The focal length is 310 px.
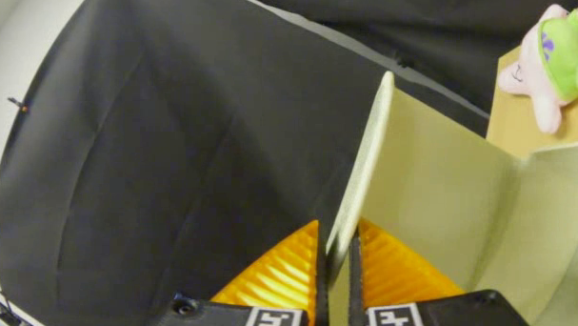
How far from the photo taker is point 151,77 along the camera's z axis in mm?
870

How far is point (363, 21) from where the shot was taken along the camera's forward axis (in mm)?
698

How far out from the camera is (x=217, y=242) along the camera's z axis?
88.6cm

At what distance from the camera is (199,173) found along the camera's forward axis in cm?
88.3

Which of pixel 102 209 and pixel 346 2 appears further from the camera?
pixel 102 209

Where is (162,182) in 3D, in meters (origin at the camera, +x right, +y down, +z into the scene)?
(-0.381, 0.084, 0.872)

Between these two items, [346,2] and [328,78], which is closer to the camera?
[346,2]

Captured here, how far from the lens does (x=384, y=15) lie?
63.9 cm

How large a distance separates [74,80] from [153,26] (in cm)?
36.3

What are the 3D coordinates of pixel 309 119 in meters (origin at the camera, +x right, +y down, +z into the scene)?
(0.060, -0.142, 0.872)

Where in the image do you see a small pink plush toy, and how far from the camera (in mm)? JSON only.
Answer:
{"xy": [557, 64], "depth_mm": 276}

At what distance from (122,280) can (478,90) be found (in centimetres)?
132.5

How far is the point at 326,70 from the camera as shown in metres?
0.853

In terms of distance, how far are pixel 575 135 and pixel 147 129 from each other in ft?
3.370

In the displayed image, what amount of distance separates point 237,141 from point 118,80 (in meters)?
0.465

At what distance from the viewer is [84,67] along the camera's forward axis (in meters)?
0.839

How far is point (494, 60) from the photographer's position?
2.019 ft
